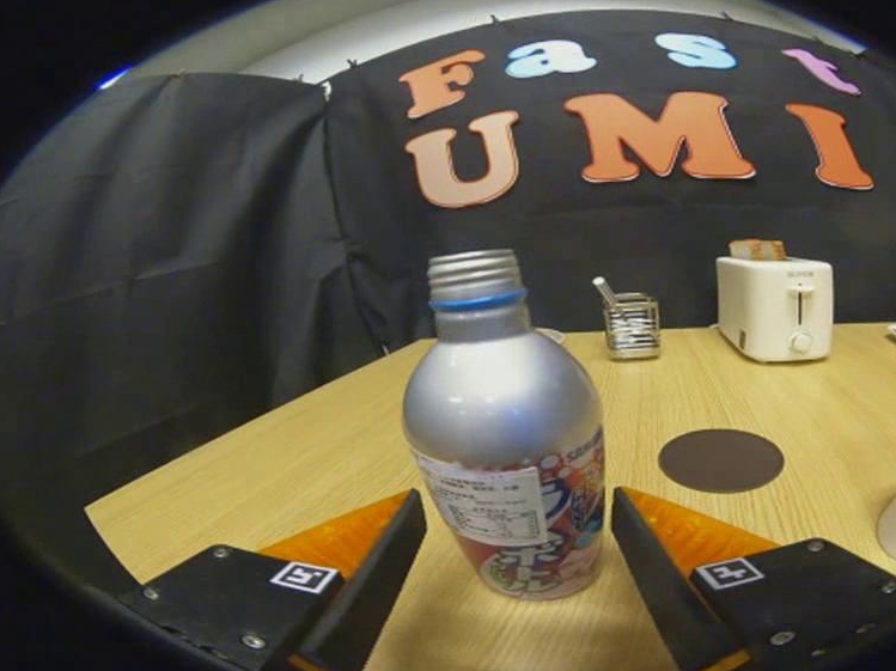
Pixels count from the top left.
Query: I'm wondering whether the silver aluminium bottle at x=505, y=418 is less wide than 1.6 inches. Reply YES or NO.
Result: NO
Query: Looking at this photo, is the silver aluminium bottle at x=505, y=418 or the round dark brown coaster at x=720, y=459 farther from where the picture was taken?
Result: I think the round dark brown coaster.
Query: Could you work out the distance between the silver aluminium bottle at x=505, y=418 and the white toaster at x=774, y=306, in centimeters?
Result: My estimate is 43.8 centimeters.
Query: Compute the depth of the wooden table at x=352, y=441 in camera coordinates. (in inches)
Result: Maybe 15.3 inches.
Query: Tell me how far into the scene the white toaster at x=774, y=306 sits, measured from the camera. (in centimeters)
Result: I'd estimate 38.6 centimeters.
